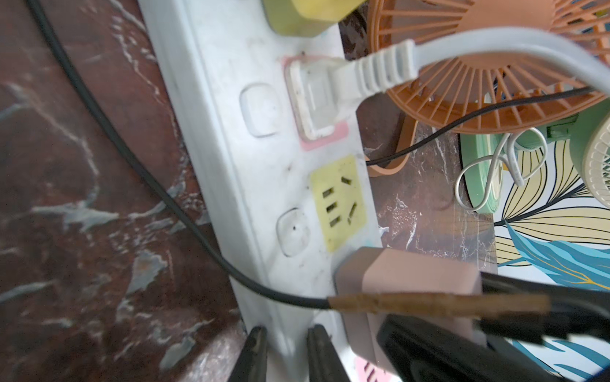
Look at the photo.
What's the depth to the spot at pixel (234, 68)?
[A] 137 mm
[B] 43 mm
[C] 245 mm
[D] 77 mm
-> D
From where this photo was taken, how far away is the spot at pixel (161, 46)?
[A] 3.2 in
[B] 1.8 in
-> A
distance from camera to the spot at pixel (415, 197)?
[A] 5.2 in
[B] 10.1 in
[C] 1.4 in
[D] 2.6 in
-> B
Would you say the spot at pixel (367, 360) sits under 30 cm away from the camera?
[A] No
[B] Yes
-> B
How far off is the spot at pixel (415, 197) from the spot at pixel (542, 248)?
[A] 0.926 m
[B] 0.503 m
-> B
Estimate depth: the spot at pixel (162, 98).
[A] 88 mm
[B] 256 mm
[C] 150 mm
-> A
